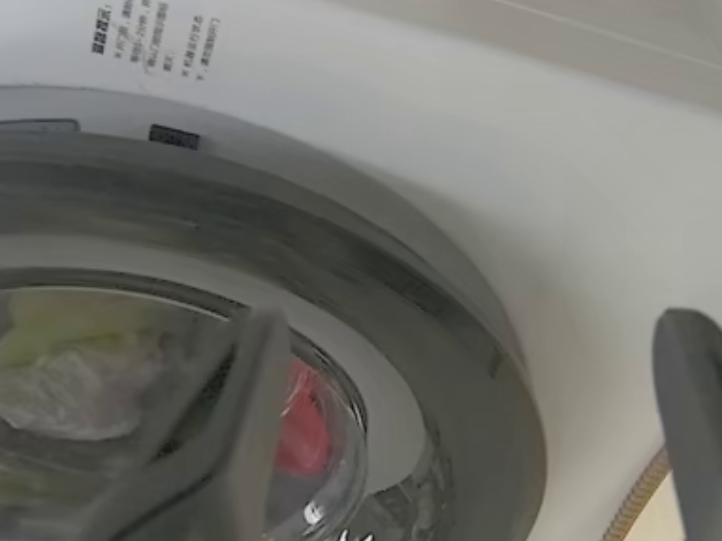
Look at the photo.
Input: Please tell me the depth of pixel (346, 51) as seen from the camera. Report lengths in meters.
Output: About 0.342 m from the camera.
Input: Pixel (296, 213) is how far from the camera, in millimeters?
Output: Its depth is about 343 mm.
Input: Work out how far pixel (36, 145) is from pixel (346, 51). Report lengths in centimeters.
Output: Around 11.6 cm, point to point.
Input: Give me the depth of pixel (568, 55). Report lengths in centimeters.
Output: Somewhere near 35.6 cm.
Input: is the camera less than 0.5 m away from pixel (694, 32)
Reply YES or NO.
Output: YES
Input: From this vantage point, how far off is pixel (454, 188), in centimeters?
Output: 38.9 cm.
